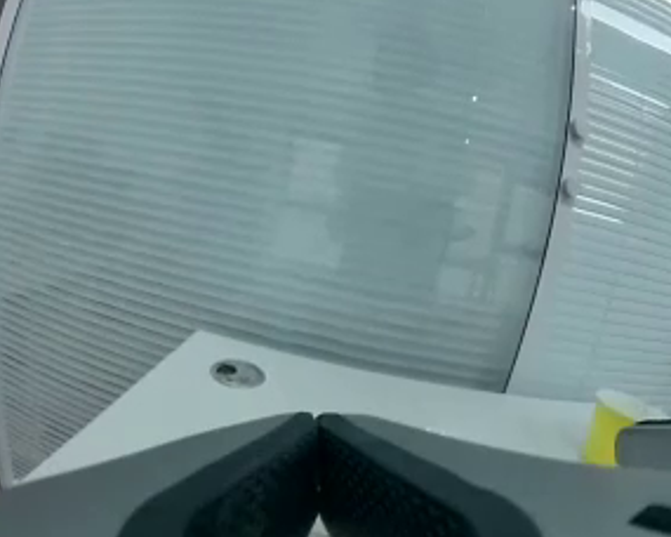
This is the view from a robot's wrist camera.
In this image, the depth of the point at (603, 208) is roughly 513 millimetres.
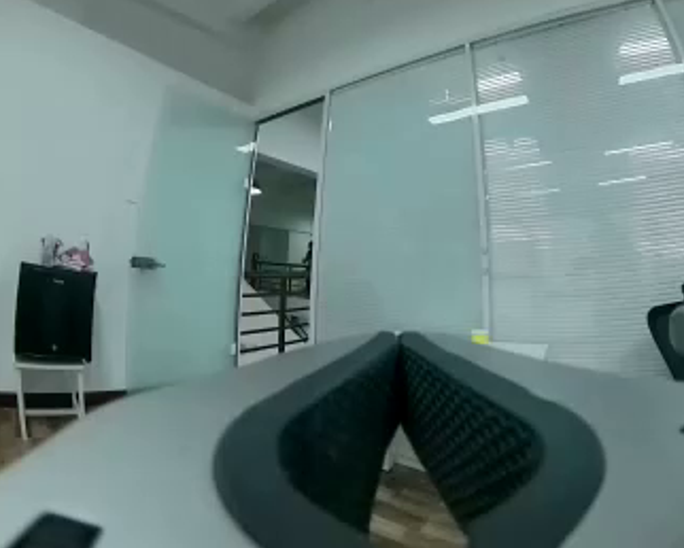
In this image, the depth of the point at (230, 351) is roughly 2748 millimetres.
